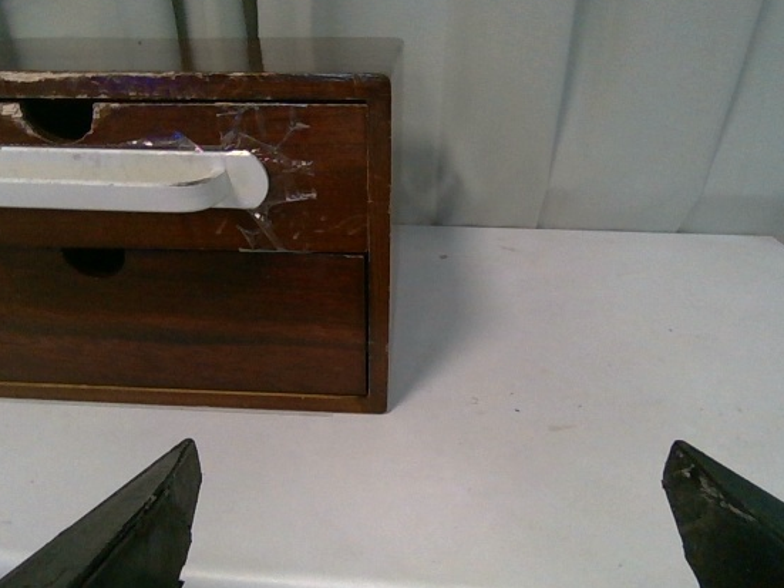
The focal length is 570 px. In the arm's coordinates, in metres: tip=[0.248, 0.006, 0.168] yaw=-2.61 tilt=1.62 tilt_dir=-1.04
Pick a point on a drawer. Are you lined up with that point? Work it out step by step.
Drawer: pixel (161, 326)
Spot straight below the gripper: below the image
Offset right in the image ≈ -0.145 m
Offset up in the image ≈ 0.240 m
Image right, in the arm's axes = (cos(yaw), sin(yaw)) = (cos(-2.61), sin(-2.61)) = (-0.862, -0.507)
Image up, in the arm's axes = (-sin(yaw), cos(yaw)) = (0.507, -0.862)
Move = offset right * image right + offset up * image up = -0.145 * (-0.862, -0.507) + 0.240 * (0.507, -0.862) = (0.247, -0.133) m
Goal = tip + move = (0.248, 0.006) + (0.247, -0.133) = (0.495, -0.127) m
Length of the move = sqrt(0.247^2 + (-0.133)^2) = 0.281 m
Lined up (within 0.02 m)? 0.281 >= 0.02, so no
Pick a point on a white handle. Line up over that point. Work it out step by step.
White handle: pixel (78, 178)
Spot straight below the gripper: below the image
Offset right in the image ≈ -0.167 m
Offset up in the image ≈ 0.226 m
Image right, in the arm's axes = (cos(yaw), sin(yaw)) = (cos(-2.61), sin(-2.61)) = (-0.862, -0.507)
Image up, in the arm's axes = (-sin(yaw), cos(yaw)) = (0.507, -0.862)
Move = offset right * image right + offset up * image up = -0.167 * (-0.862, -0.507) + 0.226 * (0.507, -0.862) = (0.259, -0.110) m
Goal = tip + move = (0.248, 0.006) + (0.259, -0.110) = (0.507, -0.104) m
Length of the move = sqrt(0.259^2 + (-0.110)^2) = 0.281 m
Already lined up (within 0.02 m)? 0.281 >= 0.02, so no
